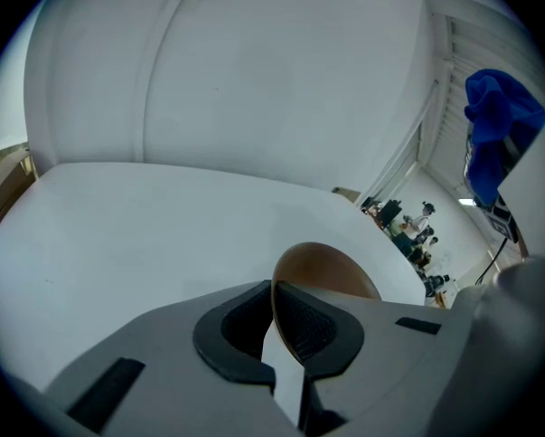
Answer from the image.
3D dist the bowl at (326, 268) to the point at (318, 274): 1.2 cm.
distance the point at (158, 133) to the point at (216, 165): 19.7 cm.
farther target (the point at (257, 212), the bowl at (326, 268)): The point at (257, 212).
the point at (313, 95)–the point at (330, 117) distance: 14.3 cm.
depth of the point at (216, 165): 41.4 cm.
